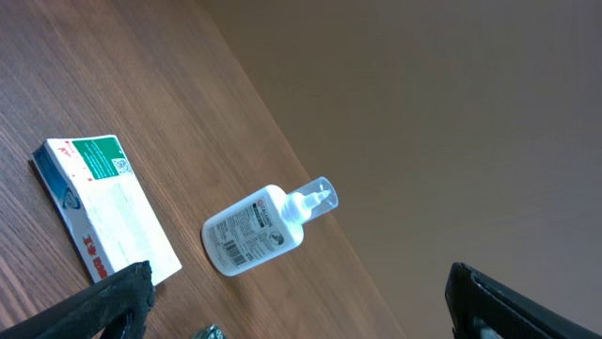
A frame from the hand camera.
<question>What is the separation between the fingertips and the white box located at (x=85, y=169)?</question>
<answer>about 0.19 m</answer>
